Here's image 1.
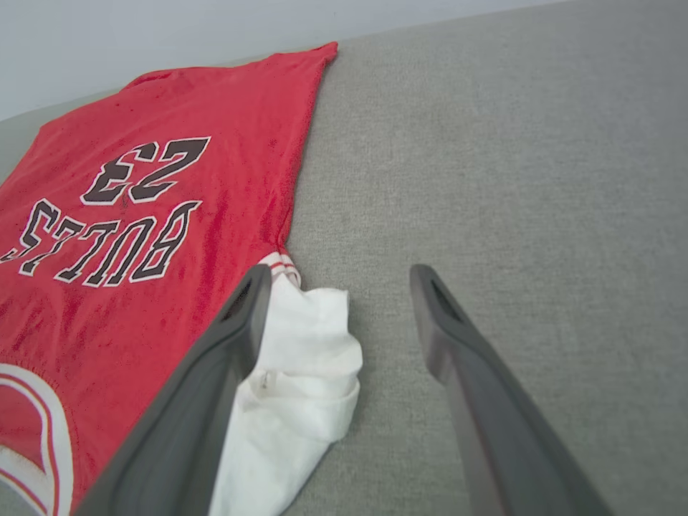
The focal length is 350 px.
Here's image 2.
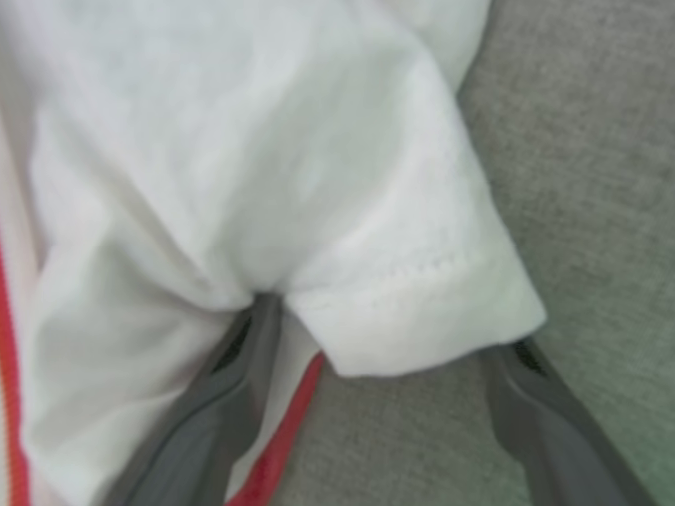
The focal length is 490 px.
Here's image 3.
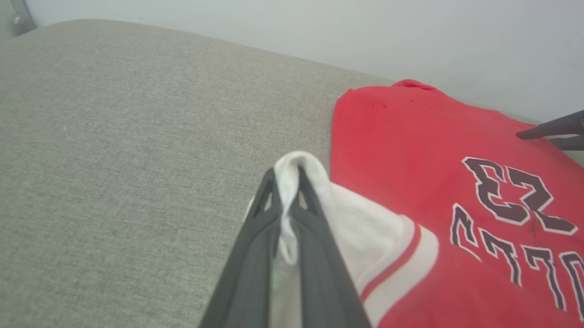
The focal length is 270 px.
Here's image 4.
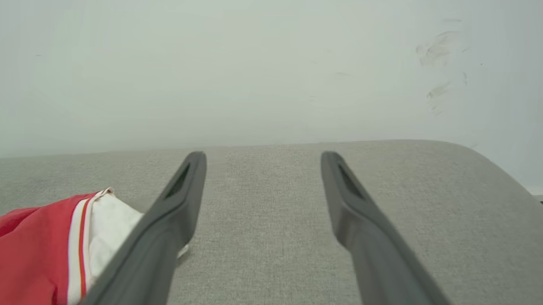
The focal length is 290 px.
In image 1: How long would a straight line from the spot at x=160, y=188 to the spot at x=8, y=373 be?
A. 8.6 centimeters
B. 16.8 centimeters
B
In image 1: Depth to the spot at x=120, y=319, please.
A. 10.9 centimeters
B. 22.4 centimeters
B
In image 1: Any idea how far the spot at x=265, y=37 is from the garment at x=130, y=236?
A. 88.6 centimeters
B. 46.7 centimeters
B
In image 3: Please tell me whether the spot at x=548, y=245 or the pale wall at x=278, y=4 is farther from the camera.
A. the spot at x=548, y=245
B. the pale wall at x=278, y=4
B
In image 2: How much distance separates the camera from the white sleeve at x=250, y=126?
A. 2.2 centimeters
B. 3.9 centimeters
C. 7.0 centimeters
C
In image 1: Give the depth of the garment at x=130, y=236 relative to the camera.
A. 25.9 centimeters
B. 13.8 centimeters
A
